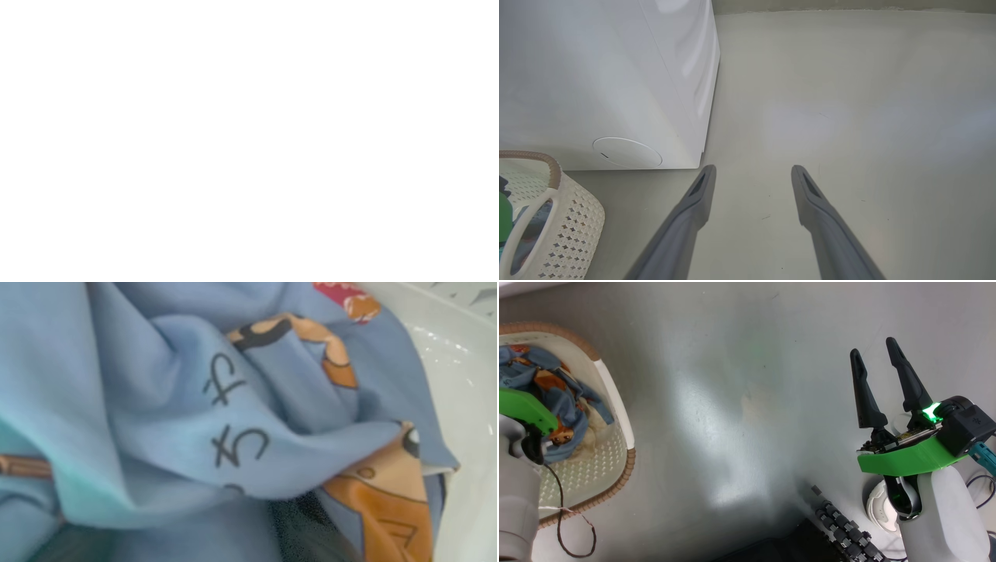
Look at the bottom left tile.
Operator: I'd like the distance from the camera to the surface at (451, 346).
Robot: ~10.5 cm.
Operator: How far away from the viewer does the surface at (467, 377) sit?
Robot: ~10.8 cm.
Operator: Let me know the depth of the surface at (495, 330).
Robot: ~9.8 cm.
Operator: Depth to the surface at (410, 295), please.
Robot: ~9.7 cm.
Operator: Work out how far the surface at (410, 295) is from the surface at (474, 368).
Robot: ~2.8 cm.
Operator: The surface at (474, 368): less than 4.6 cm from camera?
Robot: No.
